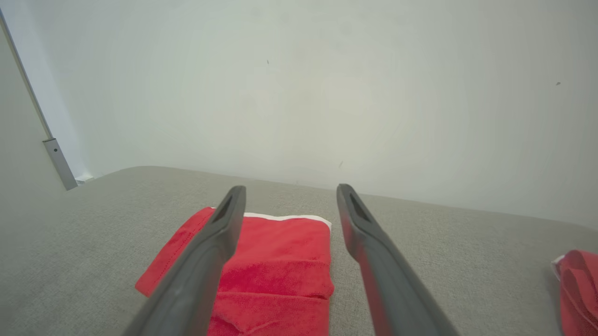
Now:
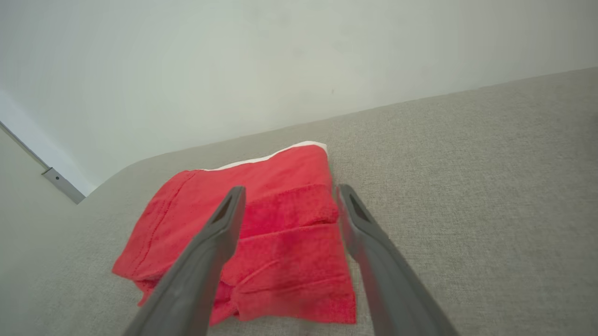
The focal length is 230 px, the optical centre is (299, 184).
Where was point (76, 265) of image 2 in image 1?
[68, 255]
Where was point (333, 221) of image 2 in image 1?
[327, 298]
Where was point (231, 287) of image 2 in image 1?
[239, 332]
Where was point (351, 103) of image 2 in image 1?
[355, 181]
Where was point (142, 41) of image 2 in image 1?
[197, 71]
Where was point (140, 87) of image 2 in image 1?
[178, 105]
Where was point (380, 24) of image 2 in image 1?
[396, 131]
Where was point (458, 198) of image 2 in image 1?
hidden
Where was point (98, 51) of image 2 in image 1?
[154, 63]
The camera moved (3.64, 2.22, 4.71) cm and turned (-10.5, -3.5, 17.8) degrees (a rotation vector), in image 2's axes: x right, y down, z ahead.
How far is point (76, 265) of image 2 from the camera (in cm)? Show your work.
Same point in image 1: (68, 255)
Lens distortion: too large to triangulate
Estimated depth ≈ 29.9 cm
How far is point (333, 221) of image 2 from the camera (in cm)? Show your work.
Same point in image 1: (327, 298)
Lens distortion: small
Without the rotation = (327, 298) rotated by (10.5, 3.5, -17.8) degrees = (365, 236)
Shift in x = 365 - 333 = 32 px
Pixels from centre = 365 - 299 = 66 px
Depth = (focal length × move right - pixels from centre × move ahead) / shift = (230 × 3.64 - 66 × 4.71) / 32 = (837.2 - 310.86) / 32 = 526.34 / 32 = 16.4 cm
